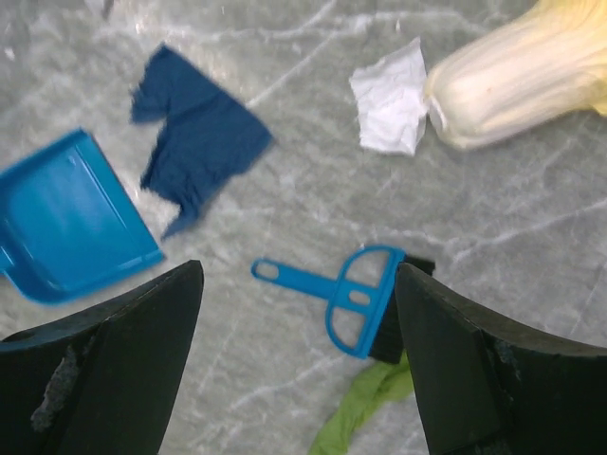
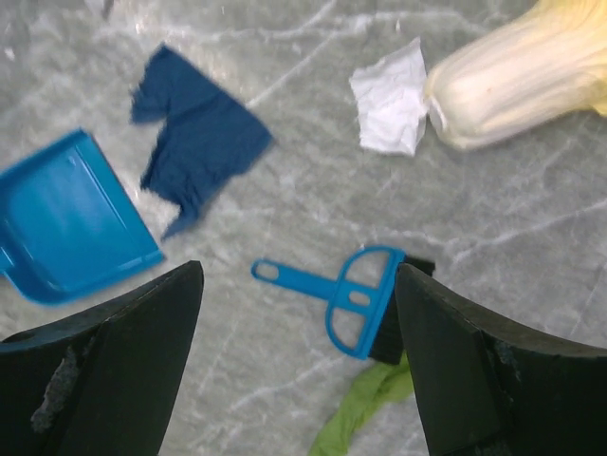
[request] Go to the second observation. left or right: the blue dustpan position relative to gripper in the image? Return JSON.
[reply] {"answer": "left"}
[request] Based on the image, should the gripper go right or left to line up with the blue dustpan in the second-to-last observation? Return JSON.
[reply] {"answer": "left"}
